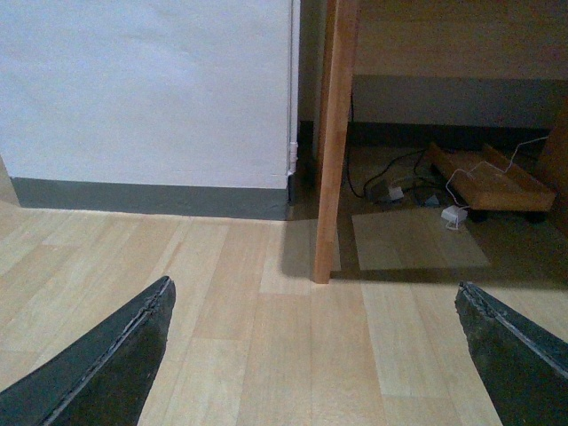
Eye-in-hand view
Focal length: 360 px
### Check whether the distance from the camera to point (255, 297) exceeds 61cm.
yes

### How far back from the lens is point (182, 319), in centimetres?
73.6cm

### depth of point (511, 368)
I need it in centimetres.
7.9cm

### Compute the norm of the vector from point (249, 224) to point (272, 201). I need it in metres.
0.118m

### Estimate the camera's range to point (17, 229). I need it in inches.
38.6in

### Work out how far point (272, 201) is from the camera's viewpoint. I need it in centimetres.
96.1cm

